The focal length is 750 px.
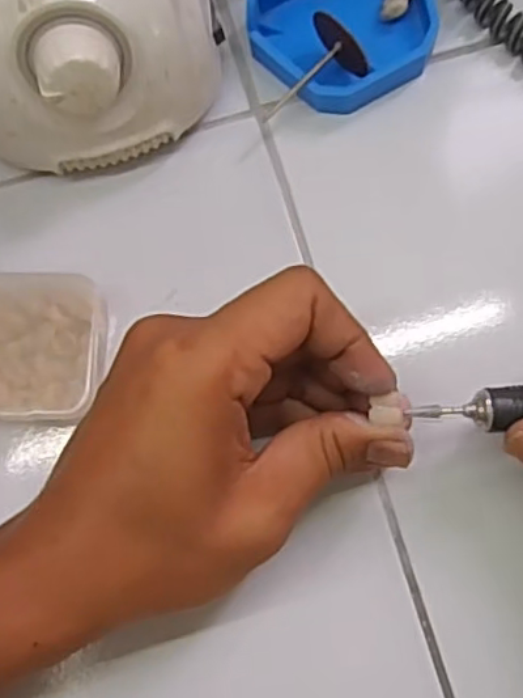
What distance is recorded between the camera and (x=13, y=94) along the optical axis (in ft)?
0.917

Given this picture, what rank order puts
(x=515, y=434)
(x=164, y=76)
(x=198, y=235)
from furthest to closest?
(x=198, y=235) > (x=164, y=76) > (x=515, y=434)

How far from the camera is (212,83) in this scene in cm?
30.9

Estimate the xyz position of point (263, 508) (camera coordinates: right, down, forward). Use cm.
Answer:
(0.2, 5.1, 23.8)

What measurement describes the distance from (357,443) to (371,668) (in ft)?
0.304

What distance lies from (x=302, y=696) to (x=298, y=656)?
1.4 cm

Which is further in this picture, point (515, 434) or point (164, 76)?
point (164, 76)

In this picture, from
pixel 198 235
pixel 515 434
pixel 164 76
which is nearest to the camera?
pixel 515 434

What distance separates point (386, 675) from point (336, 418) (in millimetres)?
104

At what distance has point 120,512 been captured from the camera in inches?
8.94

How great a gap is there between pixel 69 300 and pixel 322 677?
17.5 cm

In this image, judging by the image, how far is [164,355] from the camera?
0.735 feet

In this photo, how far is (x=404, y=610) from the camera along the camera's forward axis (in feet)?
0.929

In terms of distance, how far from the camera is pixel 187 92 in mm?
297

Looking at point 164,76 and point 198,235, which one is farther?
point 198,235

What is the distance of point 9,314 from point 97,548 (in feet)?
0.374

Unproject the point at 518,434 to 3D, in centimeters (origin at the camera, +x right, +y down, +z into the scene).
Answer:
(8.8, 2.9, 24.6)

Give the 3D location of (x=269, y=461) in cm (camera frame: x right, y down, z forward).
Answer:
(0.4, 3.8, 24.7)

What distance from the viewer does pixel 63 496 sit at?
9.49 inches

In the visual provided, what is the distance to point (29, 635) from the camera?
235 mm

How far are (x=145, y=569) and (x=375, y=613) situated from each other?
10.2 cm

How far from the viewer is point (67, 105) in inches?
10.56
